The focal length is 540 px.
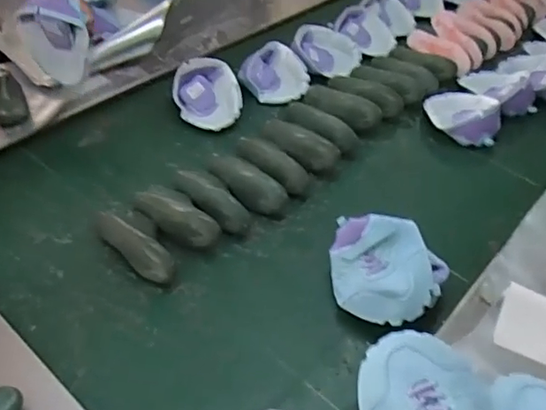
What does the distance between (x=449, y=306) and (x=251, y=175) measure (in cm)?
39.2

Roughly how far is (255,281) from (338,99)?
0.469 metres

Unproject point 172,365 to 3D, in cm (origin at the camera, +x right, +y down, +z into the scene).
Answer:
(-13.3, 21.3, 72.0)

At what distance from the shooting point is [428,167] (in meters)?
1.030

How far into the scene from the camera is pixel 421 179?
3.288ft

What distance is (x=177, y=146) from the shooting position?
1031mm

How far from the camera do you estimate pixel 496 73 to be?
127.1cm

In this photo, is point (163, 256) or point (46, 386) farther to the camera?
point (163, 256)

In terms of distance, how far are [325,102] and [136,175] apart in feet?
1.394

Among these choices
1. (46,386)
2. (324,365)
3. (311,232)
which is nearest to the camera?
(46,386)

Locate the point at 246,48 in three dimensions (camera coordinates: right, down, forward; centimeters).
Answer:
(-6.5, -38.1, 131.4)

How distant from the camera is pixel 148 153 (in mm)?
1008

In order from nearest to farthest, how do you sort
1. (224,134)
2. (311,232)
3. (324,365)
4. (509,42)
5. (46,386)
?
(46,386) < (324,365) < (311,232) < (224,134) < (509,42)

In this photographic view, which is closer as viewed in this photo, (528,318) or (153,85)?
(528,318)

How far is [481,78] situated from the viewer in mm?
1258

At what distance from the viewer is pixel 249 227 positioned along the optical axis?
2.922 feet

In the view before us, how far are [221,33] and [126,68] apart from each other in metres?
0.267

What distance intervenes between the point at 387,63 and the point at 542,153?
1.306ft

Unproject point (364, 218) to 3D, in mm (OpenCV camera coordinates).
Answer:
(137, 20, 808)

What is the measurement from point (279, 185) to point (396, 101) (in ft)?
1.233

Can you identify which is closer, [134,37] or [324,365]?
[324,365]

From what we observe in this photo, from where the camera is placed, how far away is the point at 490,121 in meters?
1.097

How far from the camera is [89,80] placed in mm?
1124
